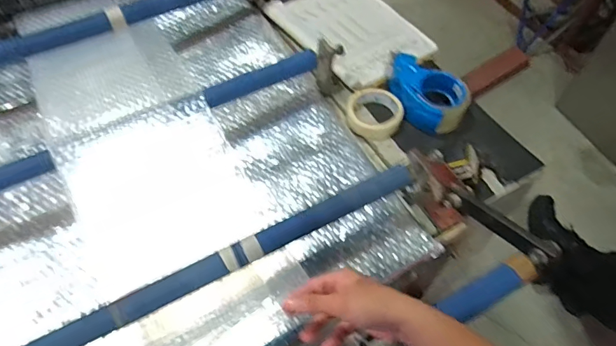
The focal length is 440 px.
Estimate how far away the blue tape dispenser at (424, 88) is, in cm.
77.4
